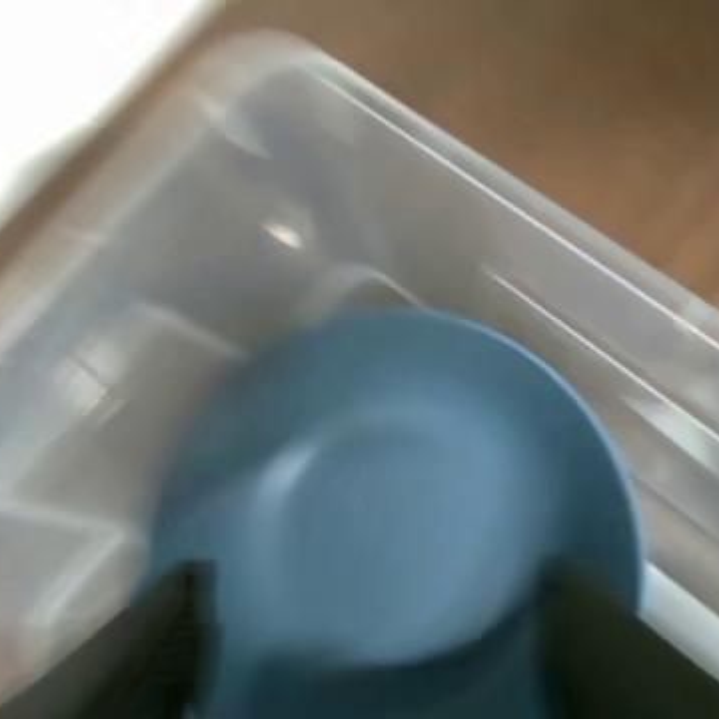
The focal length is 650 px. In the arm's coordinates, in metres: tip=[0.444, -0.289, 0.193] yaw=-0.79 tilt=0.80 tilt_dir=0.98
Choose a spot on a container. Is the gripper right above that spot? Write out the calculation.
Container: pixel (284, 206)
Where the gripper would land: (448, 581)
Offset right in the picture ≈ -0.050 m
Offset up in the picture ≈ 0.136 m
Picture right, in the arm's axes = (cos(yaw), sin(yaw)) = (cos(-0.79), sin(-0.79)) = (0.704, -0.710)
Picture up, in the arm's axes = (-sin(yaw), cos(yaw)) = (0.710, 0.704)
Move = offset right · picture right + offset up · picture up = -0.050 · (0.704, -0.710) + 0.136 · (0.710, 0.704) = (0.061, 0.131) m
Target = tip + move = (0.444, -0.289) + (0.061, 0.131) = (0.505, -0.158) m
Distance to move = √(0.061² + 0.131²) = 0.145 m
Lined up (within 0.02 m)? 0.145 ≥ 0.02, so no
